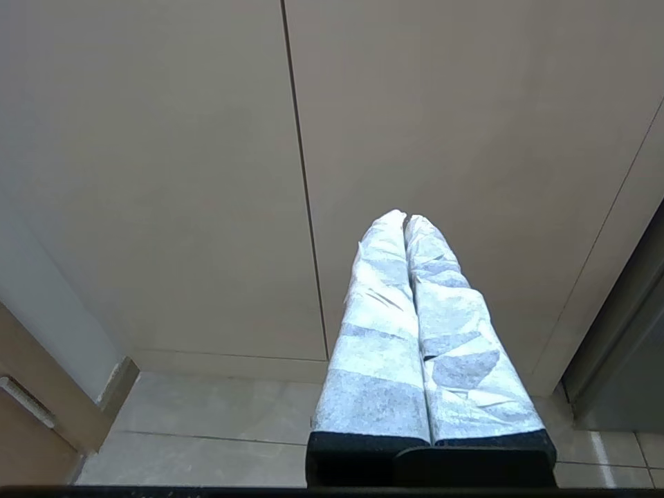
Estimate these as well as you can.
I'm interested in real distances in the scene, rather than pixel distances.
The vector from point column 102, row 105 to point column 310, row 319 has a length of 51 cm.
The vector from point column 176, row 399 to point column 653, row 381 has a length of 101 cm.
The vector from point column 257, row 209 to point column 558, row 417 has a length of 82 cm.
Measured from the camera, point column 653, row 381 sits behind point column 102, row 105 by 19 cm.
